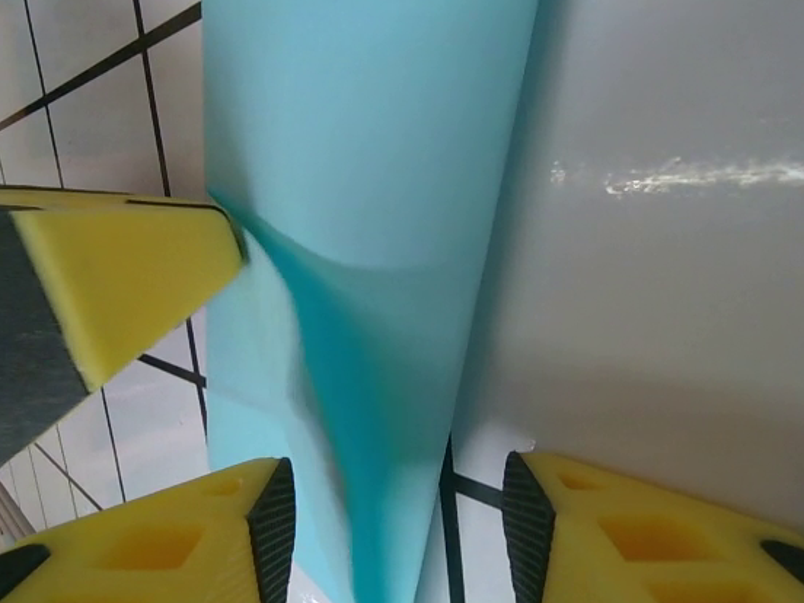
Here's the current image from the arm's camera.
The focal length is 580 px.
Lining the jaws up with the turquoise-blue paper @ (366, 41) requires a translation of 0.6 cm to the left and 6.4 cm up.
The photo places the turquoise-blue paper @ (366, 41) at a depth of 9.7 cm.
